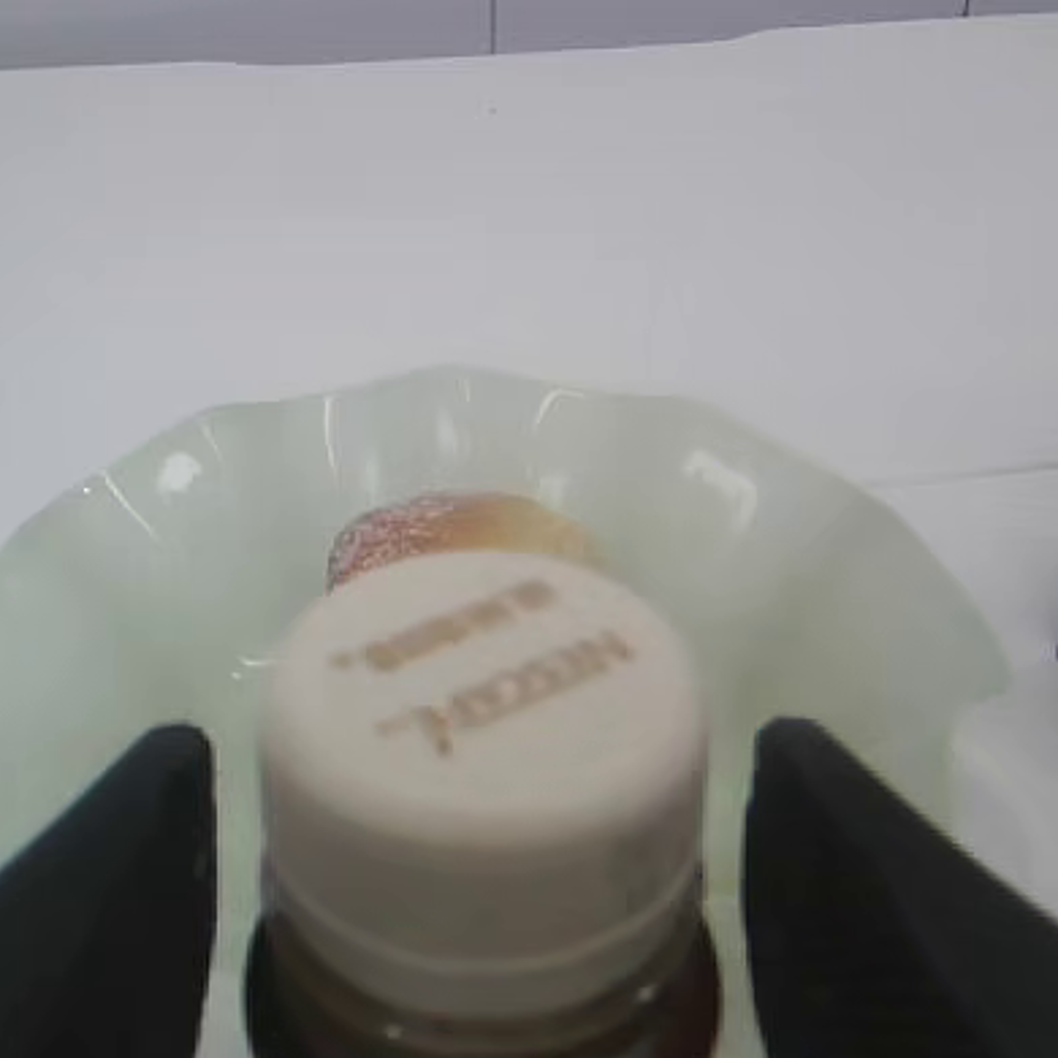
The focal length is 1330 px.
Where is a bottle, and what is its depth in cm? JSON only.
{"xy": [486, 969], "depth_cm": 8.3}
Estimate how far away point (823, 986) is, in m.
0.098
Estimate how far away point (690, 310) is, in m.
0.553
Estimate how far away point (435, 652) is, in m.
0.092
